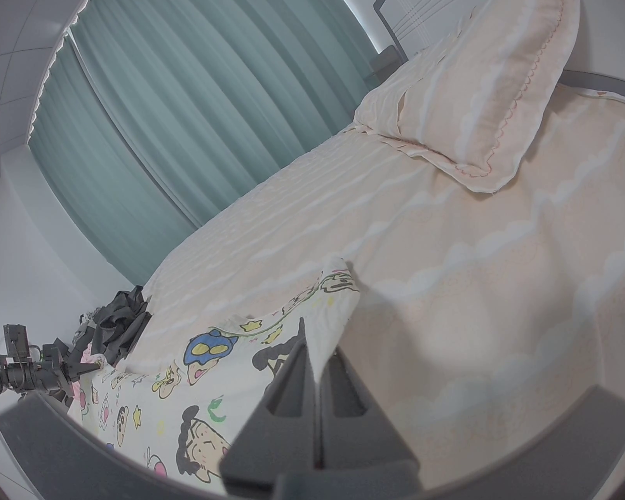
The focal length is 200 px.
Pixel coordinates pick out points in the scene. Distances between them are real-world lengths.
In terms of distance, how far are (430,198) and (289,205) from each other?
0.998ft

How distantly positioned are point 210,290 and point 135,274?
2412 millimetres

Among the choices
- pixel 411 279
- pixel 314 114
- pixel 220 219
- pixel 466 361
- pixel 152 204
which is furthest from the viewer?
pixel 152 204

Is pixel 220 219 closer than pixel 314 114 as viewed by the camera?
Yes

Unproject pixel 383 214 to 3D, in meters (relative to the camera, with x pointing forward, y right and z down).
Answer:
(0.206, 0.076, -0.037)

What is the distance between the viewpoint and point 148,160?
1.188m

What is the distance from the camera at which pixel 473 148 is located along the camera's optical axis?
6.10 inches

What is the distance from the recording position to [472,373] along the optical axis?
0.074 m

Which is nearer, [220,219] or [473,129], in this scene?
[473,129]

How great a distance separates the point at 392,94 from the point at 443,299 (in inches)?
16.82

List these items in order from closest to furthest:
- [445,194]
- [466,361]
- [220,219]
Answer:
[466,361] → [445,194] → [220,219]

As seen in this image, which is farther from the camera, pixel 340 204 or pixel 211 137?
pixel 211 137

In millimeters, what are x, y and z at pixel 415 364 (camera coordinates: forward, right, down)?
(94, 55, 62)

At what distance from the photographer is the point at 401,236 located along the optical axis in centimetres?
16.7

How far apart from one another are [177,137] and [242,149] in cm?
50.4

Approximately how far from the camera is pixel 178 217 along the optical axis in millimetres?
1468

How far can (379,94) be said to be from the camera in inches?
16.96

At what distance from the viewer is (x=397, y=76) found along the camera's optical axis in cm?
43.8

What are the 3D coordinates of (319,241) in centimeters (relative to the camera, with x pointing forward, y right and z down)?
(24.2, 0.9, -1.0)

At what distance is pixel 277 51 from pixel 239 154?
0.708 metres

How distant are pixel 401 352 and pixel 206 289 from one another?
353 millimetres

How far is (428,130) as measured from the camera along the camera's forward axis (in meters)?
0.211

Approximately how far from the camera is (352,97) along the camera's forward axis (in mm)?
1053
